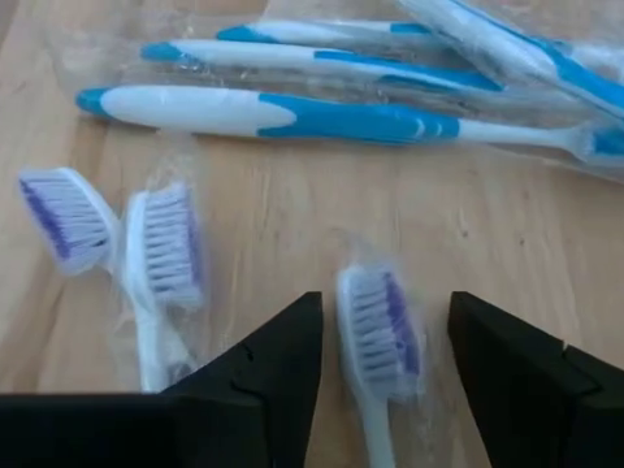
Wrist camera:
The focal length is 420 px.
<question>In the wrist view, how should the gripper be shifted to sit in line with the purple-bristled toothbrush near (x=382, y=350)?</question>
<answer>0.2cm left; 0.4cm down.</answer>
